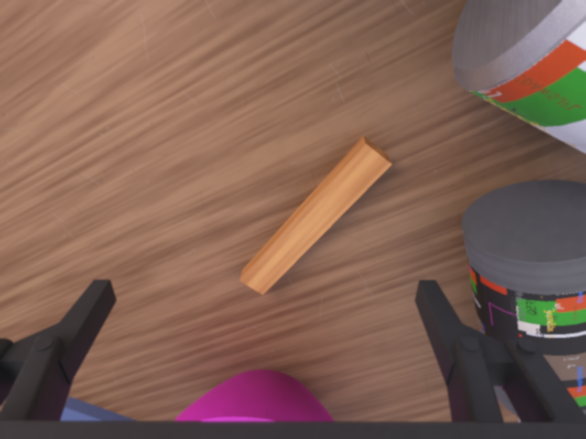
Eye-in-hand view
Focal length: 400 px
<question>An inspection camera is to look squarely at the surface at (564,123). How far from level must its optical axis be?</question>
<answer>Roughly 32°</answer>
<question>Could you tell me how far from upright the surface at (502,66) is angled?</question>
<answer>Roughly 26°</answer>
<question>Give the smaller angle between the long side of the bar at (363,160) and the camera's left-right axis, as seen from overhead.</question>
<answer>Roughly 53°</answer>
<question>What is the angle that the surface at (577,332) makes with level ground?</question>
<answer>Roughly 1°</answer>
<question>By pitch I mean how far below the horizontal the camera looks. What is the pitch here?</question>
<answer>Roughly 58°</answer>
